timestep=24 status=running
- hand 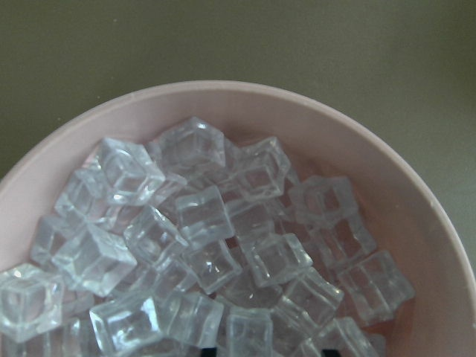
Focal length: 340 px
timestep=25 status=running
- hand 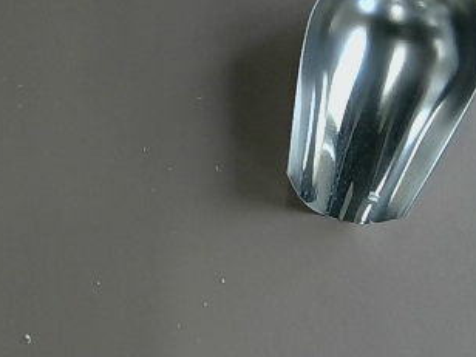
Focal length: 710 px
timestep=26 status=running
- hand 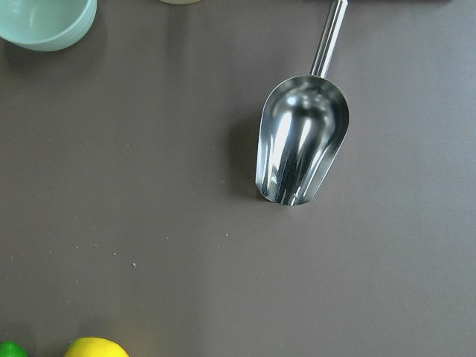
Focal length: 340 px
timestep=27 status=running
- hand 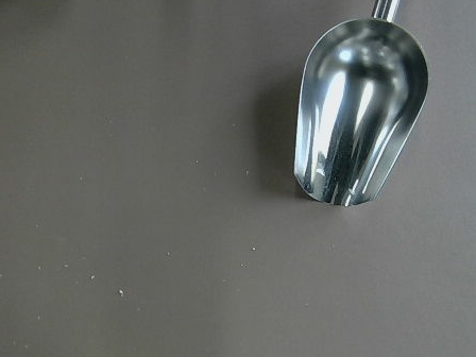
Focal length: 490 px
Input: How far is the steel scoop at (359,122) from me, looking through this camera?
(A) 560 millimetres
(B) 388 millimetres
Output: B
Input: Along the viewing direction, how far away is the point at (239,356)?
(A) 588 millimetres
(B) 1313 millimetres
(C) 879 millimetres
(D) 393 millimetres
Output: D
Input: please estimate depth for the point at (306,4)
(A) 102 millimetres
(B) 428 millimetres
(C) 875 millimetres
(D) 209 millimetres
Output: B
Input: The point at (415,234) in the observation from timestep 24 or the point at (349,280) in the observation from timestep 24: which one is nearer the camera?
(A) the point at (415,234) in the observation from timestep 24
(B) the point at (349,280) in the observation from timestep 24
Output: A
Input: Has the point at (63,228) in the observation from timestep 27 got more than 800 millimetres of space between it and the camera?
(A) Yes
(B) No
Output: B
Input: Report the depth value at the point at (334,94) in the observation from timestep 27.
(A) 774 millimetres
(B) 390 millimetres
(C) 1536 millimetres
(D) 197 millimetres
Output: B
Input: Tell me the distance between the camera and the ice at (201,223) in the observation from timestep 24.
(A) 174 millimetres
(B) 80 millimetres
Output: A
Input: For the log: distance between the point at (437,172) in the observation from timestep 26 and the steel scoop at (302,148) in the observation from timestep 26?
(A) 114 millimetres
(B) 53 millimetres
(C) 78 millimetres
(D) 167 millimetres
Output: D
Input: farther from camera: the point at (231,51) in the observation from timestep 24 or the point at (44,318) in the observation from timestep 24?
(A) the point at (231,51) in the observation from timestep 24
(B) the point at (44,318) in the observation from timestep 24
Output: A
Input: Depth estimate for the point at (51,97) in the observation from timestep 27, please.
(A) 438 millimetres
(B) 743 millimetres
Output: A
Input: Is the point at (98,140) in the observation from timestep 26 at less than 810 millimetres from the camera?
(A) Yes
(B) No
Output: A
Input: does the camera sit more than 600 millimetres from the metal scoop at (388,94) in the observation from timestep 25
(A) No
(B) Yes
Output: A
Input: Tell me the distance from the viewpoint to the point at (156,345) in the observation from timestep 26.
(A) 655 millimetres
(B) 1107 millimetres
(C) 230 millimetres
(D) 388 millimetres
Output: D
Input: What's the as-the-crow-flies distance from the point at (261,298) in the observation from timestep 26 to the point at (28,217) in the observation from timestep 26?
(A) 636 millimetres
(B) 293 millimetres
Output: B
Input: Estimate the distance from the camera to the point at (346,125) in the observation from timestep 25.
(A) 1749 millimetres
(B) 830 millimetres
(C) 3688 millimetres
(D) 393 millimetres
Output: D
